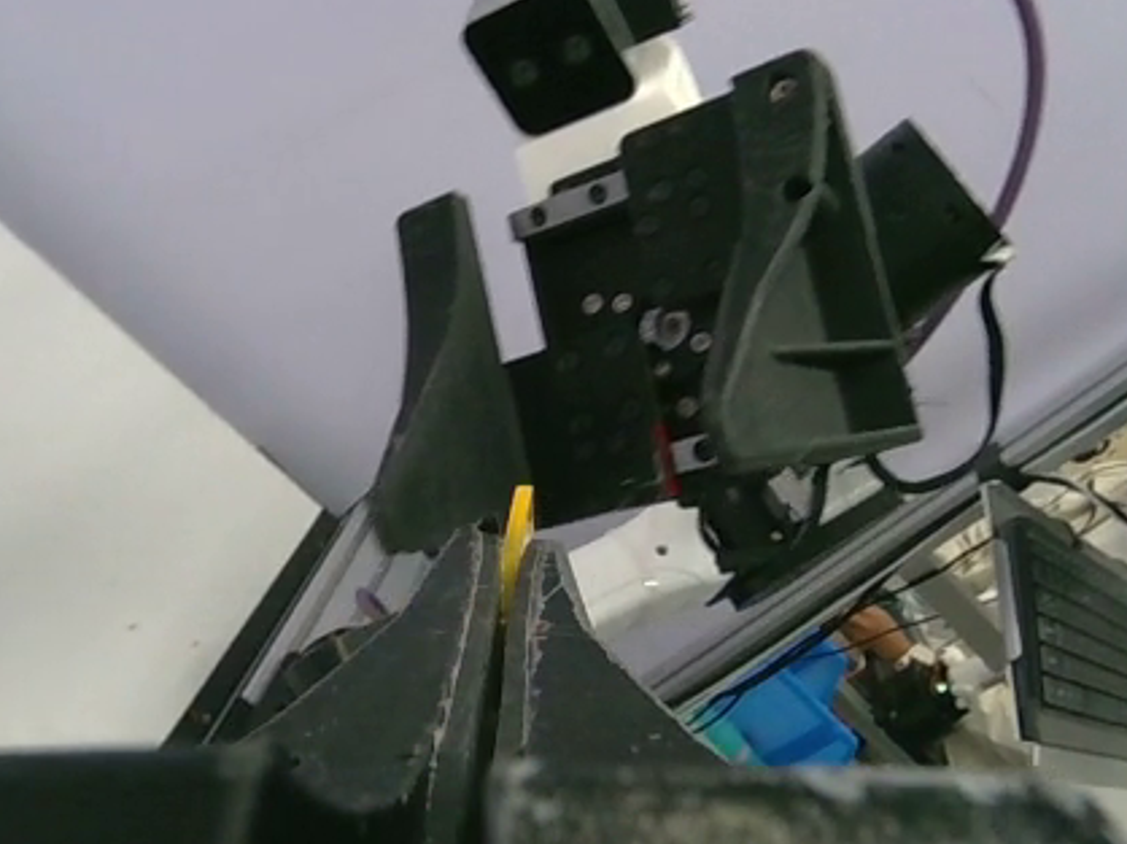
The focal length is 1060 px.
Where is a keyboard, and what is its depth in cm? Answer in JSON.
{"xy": [1087, 688], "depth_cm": 73.7}
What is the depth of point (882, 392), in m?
0.251
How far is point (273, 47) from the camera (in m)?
0.735
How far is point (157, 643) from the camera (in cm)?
63.9
